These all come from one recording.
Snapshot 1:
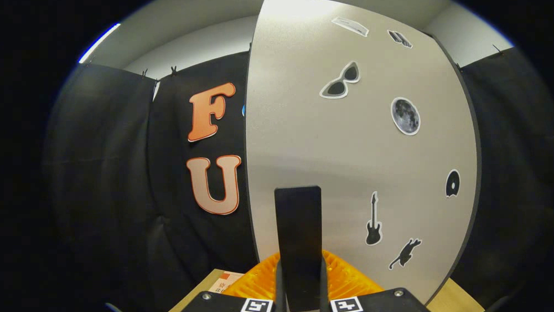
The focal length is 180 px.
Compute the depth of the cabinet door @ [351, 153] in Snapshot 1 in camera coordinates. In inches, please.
6.2 inches

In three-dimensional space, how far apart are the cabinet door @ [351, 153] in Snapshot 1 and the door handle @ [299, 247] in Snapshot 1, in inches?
4.1 inches

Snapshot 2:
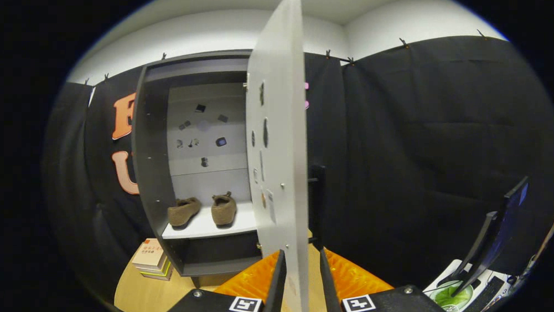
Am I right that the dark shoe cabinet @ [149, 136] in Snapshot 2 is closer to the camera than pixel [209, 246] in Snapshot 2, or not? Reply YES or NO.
YES

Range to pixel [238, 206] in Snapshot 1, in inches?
29.0 inches

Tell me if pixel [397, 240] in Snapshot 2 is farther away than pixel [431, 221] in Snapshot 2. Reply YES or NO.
YES

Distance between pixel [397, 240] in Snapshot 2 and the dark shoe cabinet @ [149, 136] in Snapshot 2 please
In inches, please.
49.5 inches

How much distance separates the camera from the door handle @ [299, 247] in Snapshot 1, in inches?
4.4 inches

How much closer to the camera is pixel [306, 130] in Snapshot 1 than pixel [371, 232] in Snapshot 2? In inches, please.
30.0 inches

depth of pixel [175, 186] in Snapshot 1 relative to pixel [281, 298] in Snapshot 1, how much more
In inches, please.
29.7 inches

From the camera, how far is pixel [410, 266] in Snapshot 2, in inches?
23.9 inches

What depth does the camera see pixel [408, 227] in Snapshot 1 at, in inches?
5.8 inches

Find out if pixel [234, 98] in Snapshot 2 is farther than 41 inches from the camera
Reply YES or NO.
NO

